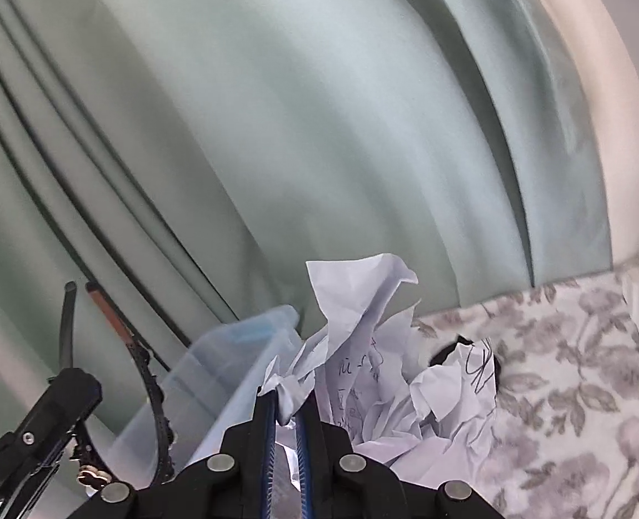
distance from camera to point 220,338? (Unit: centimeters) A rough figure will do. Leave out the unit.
48
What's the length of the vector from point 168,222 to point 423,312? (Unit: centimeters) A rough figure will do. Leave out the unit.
43
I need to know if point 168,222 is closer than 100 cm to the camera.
yes
